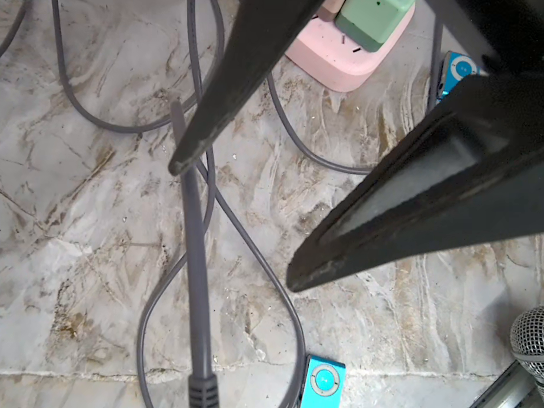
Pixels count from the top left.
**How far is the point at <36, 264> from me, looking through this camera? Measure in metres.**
0.278 m.

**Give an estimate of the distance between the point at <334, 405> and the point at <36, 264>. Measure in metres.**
0.250 m.

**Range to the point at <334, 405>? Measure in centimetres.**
30.2 cm.

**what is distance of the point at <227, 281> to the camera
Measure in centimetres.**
31.1 cm.

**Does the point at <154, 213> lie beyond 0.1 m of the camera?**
Yes.

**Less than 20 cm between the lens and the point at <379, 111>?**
No.

